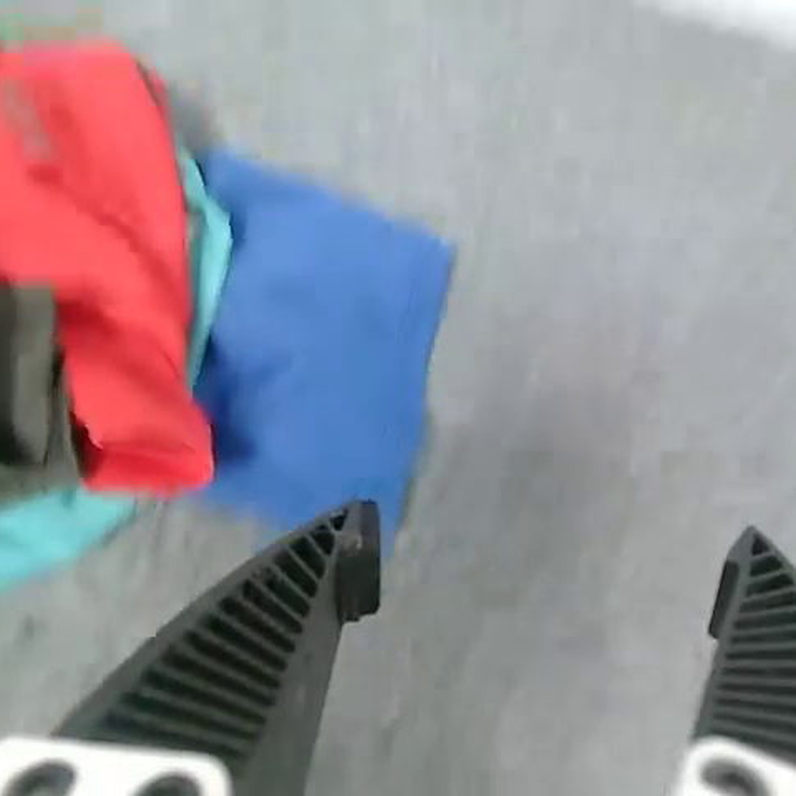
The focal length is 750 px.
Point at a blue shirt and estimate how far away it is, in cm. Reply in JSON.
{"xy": [314, 355], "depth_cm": 33.1}
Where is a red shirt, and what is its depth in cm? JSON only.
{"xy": [92, 218], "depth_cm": 27.6}
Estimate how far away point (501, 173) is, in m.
0.39
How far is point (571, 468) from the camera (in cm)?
34.9
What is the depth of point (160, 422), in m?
0.25
